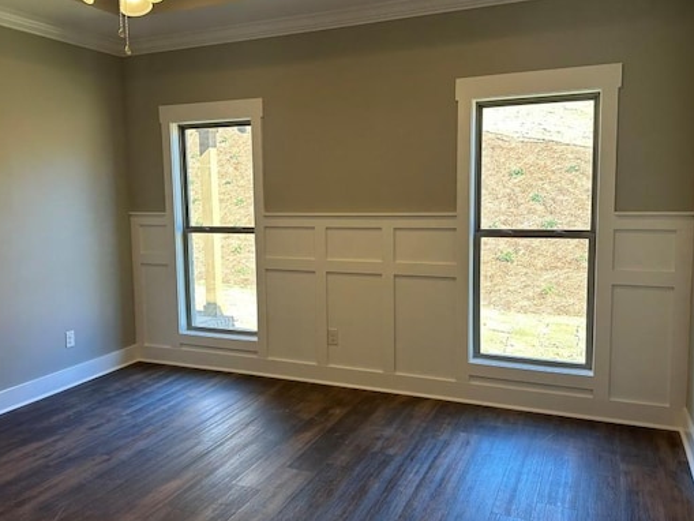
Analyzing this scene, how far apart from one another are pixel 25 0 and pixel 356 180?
2410 millimetres

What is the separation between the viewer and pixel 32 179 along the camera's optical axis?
3839 mm

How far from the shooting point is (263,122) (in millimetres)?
4198

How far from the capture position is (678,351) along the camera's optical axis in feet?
11.1

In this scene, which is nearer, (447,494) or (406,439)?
(447,494)

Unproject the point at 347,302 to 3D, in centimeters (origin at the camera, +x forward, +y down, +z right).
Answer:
(415, 30, 0)

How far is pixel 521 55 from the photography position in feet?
11.6

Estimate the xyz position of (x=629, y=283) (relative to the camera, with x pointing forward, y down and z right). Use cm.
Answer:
(345, 13, 166)

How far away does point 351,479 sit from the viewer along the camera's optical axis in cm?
284

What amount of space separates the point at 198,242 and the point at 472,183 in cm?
228

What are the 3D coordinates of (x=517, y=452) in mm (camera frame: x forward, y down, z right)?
(3138, 1039, 920)

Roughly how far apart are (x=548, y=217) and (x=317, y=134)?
1666mm

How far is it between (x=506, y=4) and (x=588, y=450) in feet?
8.68

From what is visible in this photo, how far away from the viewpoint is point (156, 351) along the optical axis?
4.79m

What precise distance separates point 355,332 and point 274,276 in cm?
76

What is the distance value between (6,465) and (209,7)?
3.02 metres

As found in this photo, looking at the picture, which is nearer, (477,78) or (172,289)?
(477,78)

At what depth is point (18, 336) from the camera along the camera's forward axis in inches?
149

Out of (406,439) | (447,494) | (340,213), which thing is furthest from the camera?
(340,213)

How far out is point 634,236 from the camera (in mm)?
3420

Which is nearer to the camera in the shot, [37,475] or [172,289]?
[37,475]

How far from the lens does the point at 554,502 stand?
2640 millimetres

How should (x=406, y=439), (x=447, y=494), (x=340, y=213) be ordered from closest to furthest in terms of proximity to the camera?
(x=447, y=494), (x=406, y=439), (x=340, y=213)
